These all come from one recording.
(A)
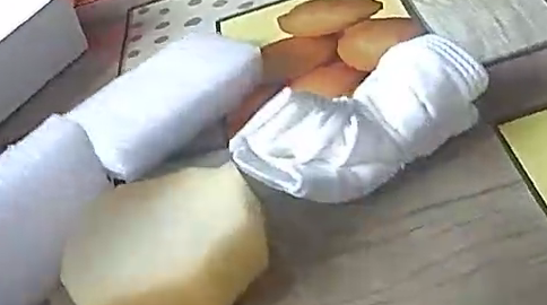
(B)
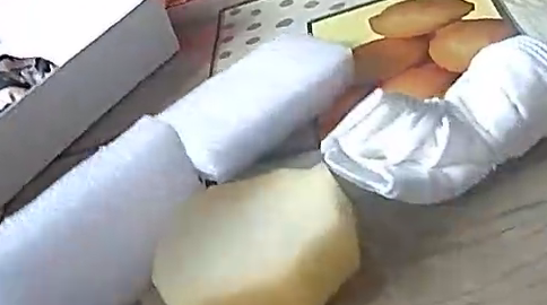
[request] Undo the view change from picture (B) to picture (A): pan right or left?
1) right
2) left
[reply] 2
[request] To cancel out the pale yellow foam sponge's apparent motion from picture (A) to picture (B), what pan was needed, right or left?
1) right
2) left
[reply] 1
